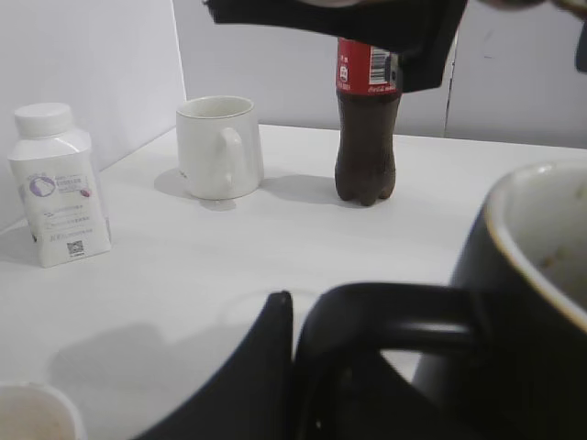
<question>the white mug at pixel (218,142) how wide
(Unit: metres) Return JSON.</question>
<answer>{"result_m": 0.085}</answer>
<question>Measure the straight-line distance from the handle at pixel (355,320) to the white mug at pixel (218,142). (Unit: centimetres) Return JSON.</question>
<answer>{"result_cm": 38.4}</answer>
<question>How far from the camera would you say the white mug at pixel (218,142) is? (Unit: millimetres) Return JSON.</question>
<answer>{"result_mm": 442}</answer>
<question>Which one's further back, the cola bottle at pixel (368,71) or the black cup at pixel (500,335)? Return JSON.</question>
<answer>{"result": "cola bottle"}</answer>
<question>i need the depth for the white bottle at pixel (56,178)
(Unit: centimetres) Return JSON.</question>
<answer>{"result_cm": 34.9}</answer>
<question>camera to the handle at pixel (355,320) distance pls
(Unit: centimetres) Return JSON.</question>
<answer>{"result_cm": 7.6}</answer>
